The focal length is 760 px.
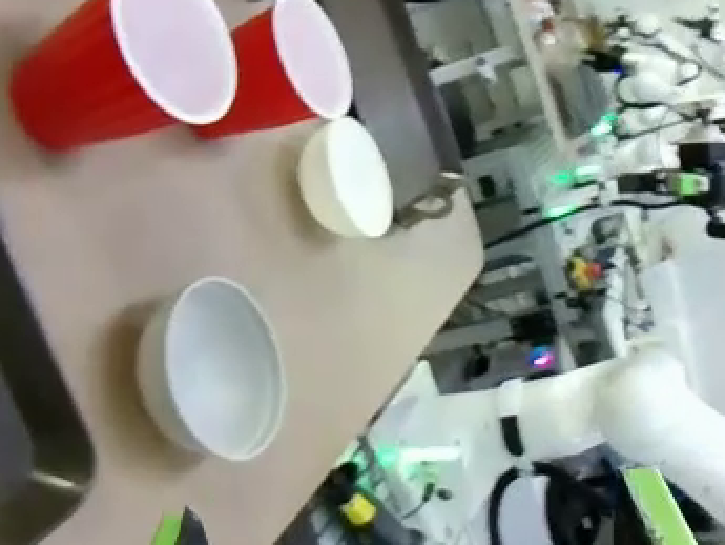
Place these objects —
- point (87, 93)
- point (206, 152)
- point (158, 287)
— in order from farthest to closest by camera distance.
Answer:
point (206, 152) > point (158, 287) > point (87, 93)

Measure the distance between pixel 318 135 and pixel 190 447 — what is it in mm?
303

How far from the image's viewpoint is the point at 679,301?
234.4 centimetres

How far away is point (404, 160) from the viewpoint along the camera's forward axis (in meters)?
0.865

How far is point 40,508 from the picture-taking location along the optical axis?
34.1 cm

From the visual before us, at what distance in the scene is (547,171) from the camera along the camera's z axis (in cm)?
232.4

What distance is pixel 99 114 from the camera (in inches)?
14.68

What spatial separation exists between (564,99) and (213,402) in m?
1.923

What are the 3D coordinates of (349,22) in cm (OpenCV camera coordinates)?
(-1.5, -27.2, 80.1)

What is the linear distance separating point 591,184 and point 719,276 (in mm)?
535

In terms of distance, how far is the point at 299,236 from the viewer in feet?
2.100

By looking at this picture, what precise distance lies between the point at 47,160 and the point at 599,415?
2.467ft

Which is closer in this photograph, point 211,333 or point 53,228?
point 53,228

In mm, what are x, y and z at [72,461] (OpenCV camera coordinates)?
(-149, 99, 368)

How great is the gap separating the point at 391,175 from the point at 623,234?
6.925 ft

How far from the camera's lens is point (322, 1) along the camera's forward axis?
0.755 metres

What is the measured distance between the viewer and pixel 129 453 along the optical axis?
0.423 metres

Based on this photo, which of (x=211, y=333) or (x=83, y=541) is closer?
(x=83, y=541)

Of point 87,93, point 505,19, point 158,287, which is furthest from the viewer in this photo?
point 505,19

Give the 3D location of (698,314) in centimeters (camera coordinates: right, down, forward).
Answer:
(109.2, 15.0, 231.9)

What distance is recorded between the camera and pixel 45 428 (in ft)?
1.206

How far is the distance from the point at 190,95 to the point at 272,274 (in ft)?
0.731

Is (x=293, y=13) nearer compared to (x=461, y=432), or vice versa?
(x=293, y=13)
